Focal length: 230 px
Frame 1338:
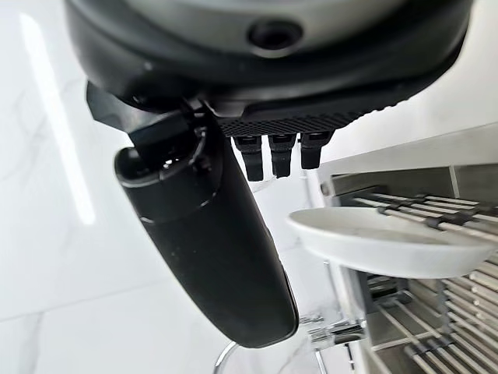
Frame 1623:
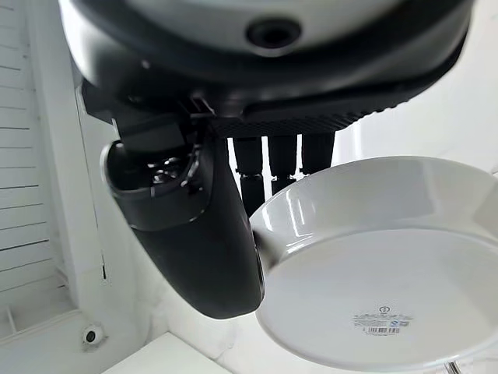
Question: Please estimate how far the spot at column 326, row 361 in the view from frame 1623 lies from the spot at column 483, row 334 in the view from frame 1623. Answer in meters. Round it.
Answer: about 0.10 metres

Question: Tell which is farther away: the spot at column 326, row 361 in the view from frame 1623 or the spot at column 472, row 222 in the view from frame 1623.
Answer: the spot at column 326, row 361 in the view from frame 1623

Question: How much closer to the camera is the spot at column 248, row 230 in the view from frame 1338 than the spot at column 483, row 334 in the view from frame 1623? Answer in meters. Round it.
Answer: 0.06 metres

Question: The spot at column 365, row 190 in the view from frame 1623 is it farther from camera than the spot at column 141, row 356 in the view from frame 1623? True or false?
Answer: false

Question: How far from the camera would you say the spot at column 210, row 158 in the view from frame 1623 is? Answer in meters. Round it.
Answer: about 0.06 metres

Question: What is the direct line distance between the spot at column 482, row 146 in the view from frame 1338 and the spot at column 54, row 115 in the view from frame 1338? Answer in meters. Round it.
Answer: about 0.65 metres

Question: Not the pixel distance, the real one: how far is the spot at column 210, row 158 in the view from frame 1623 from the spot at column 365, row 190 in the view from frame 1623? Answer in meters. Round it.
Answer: about 0.07 metres

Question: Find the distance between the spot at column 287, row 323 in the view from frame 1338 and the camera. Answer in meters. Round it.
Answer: about 0.09 metres

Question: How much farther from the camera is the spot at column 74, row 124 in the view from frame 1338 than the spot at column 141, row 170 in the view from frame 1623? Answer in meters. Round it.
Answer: 0.42 metres

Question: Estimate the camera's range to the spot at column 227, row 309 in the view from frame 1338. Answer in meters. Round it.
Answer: about 0.08 metres

